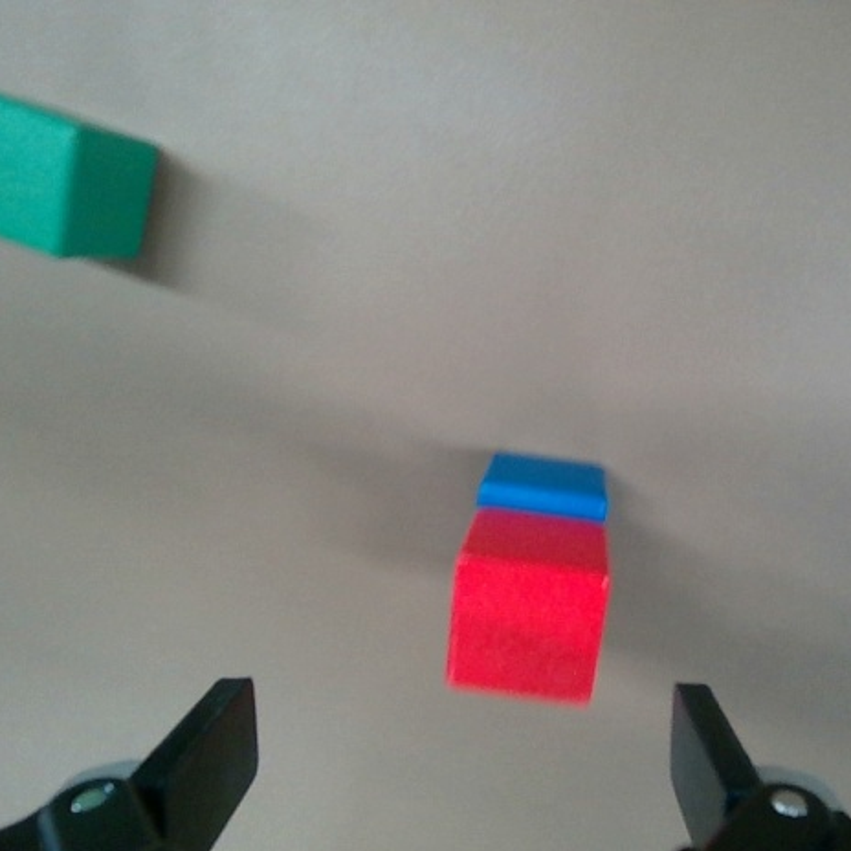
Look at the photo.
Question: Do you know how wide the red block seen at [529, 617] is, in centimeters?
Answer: 4.8

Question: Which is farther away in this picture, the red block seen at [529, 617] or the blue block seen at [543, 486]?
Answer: blue block

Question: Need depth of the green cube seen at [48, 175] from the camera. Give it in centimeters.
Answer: 25.2

